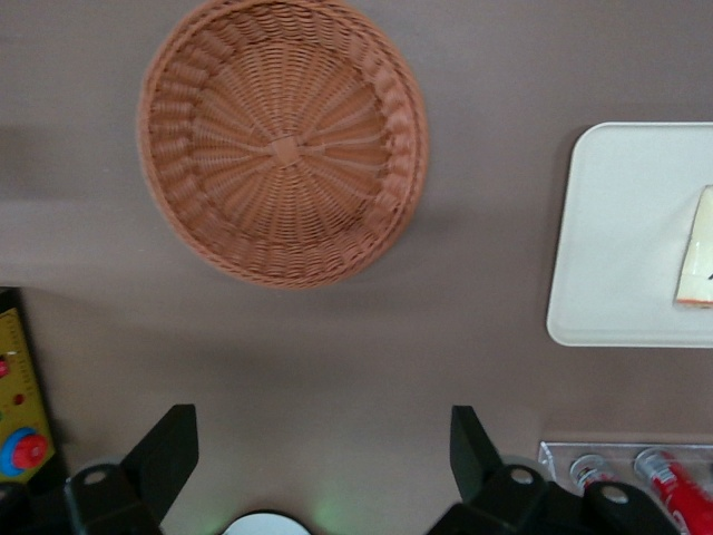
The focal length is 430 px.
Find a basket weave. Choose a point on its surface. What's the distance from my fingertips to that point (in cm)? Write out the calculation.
Where the fingertips would meet: pixel (327, 411), depth ≈ 16.3 cm
Basket weave: pixel (283, 136), depth ≈ 46.8 cm
Forward = object depth - fingertip depth = 46.8 - 16.3 = 30.5 cm
Right of the fingertips ≈ -7.0 cm
Down from the fingertips ≈ -20.1 cm
Total distance = √(forward² + right² + down²) = √(30.5² + (-7.0)² + (-20.1)²) = 37.2 cm
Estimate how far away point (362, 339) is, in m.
0.553
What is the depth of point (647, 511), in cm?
9.1
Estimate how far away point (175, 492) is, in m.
0.133
